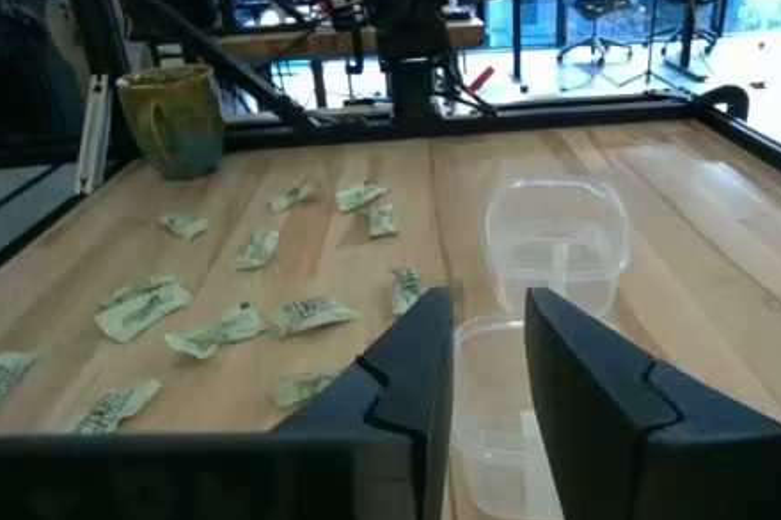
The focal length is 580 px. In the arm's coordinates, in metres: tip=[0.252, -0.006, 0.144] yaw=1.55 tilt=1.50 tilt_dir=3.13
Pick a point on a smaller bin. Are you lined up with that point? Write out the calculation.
Smaller bin: pixel (552, 251)
Where the gripper would land if lowered straight down: below the picture
Error right in the picture ~ 0.058 m
Error up in the picture ~ 0.311 m
Picture right, in the arm's axes = (cos(yaw), sin(yaw)) = (cos(1.55), sin(1.55)) = (0.021, 1.000)
Picture up, in the arm's axes = (-sin(yaw), cos(yaw)) = (-1.000, 0.021)
Move = error right * picture right + error up * picture up = 0.058 * (0.021, 1.000) + 0.311 * (-1.000, 0.021) = (-0.310, 0.065) m
Target = tip + move = (0.252, -0.006) + (-0.310, 0.065) = (-0.058, 0.059) m
Distance to move = sqrt((-0.310)**2 + 0.065**2) = 0.317 m
Lined up (within 0.02 m)? 0.317 >= 0.02, so no
